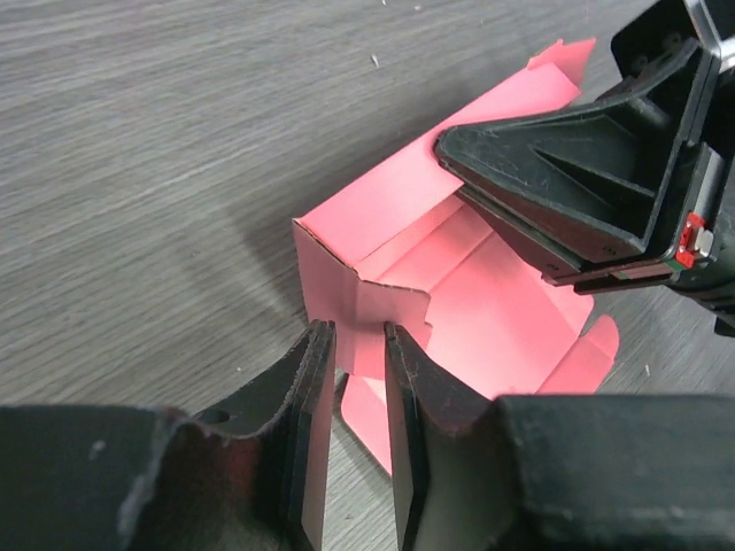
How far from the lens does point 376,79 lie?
0.229 meters

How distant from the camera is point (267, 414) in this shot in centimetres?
7.3

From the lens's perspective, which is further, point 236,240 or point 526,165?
point 236,240

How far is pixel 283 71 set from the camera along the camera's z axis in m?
0.206

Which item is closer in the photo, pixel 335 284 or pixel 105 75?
pixel 335 284

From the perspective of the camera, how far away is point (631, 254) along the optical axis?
0.156 meters

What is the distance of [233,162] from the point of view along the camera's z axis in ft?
0.633

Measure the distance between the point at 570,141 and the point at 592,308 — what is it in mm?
146

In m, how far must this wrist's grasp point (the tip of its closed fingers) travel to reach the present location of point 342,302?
0.012

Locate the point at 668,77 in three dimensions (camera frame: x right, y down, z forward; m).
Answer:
(0.121, -0.081, 0.179)

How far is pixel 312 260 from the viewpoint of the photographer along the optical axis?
15.1cm

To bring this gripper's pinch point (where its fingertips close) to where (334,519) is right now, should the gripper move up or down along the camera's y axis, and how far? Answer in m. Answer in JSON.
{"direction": "down", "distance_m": 0.090}

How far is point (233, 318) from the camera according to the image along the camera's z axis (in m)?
0.188

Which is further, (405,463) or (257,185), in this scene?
(257,185)

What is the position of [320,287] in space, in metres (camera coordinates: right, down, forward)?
(-0.017, 0.003, 0.161)

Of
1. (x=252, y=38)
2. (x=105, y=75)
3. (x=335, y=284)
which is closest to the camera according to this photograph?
(x=335, y=284)

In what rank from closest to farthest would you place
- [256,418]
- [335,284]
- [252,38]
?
[256,418] → [335,284] → [252,38]

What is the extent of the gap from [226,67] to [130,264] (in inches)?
3.71

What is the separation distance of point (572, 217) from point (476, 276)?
94mm

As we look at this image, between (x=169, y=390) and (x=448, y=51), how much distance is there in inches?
8.86

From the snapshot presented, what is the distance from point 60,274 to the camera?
0.528 feet

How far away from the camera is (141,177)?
0.176 m

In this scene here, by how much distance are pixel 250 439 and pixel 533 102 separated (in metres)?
0.180

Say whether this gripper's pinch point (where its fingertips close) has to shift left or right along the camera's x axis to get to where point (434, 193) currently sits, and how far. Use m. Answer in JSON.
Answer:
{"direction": "right", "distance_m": 0.026}

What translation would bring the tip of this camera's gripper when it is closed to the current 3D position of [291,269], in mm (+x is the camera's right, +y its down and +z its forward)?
(-31, -22, 52)

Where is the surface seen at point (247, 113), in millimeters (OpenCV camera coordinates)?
(-53, -72, 197)

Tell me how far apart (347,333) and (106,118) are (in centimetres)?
12.4
